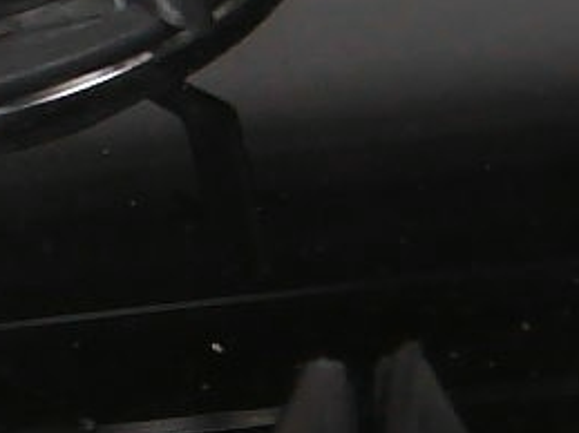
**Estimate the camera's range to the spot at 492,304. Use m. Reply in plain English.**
I'd estimate 0.181 meters.

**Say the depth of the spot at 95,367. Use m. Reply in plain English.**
About 0.190 meters.

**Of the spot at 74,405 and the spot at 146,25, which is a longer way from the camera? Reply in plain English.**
The spot at 146,25, I'd say.

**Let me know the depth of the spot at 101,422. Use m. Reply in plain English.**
0.180 meters.

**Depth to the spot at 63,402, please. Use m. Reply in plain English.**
0.185 meters or so.

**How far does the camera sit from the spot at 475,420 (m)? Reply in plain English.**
0.163 meters.

